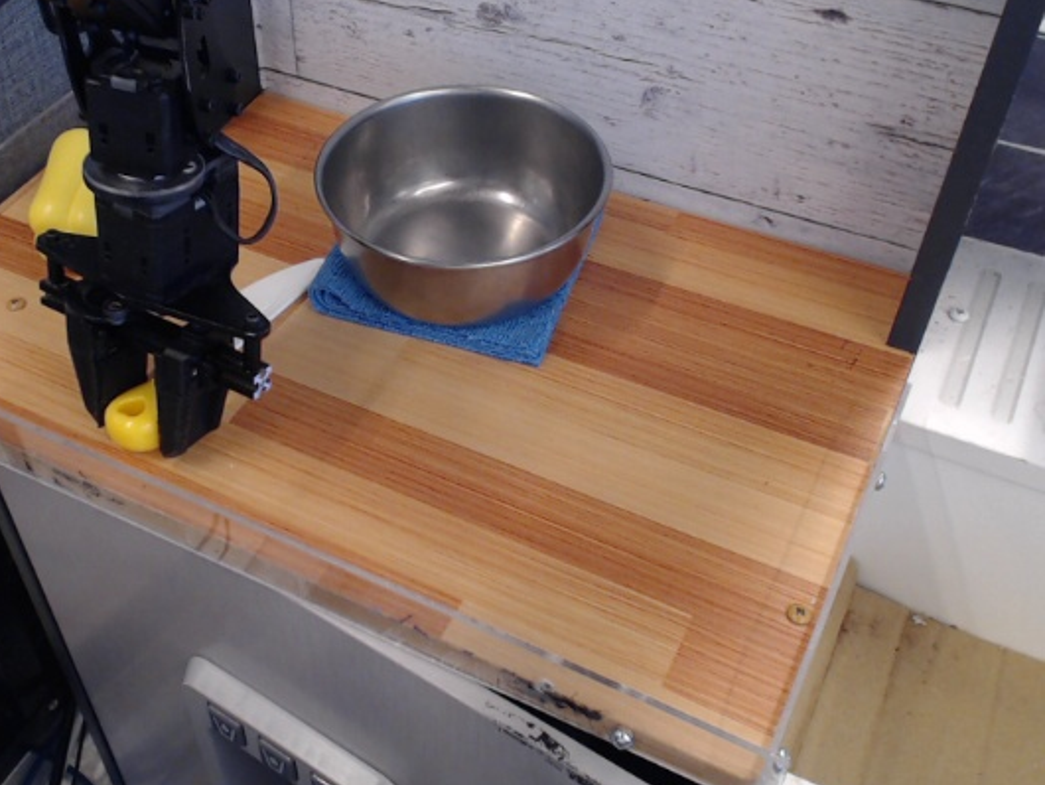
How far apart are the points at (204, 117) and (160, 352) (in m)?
0.092
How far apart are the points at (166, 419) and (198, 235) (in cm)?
6.9
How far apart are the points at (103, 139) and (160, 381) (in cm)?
8.9
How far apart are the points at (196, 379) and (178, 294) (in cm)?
3.1
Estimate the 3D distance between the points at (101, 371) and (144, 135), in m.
0.110
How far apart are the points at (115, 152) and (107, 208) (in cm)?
2.3
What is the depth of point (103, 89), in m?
0.378
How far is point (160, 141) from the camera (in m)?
0.383
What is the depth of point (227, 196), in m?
0.428
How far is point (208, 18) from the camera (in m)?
0.374
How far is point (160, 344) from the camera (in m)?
0.434
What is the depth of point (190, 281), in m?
0.428
